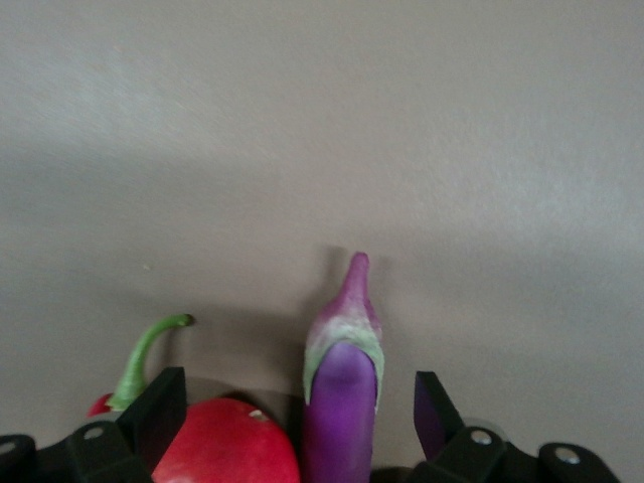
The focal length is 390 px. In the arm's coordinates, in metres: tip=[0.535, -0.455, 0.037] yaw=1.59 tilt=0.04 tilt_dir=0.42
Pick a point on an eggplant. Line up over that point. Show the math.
Eggplant: at (341, 422)
Where the gripper would land: (301, 382)
Offset right in the picture ~ 0.018 m
Offset up in the picture ~ -0.014 m
Picture right, in the arm's axes = (cos(yaw), sin(yaw)) = (cos(1.59), sin(1.59)) = (-0.019, 1.000)
Picture up, in the arm's axes = (-sin(yaw), cos(yaw)) = (-1.000, -0.019)
Move = offset right * picture right + offset up * picture up = 0.018 * (-0.019, 1.000) + (-0.014) * (-1.000, -0.019) = (0.014, 0.018) m
Target = tip + move = (0.535, -0.455) + (0.014, 0.018) = (0.549, -0.437) m
Distance to move = sqrt(0.014**2 + 0.018**2) = 0.023 m
Lined up before moving (within 0.02 m)? 0.023 >= 0.02, so no
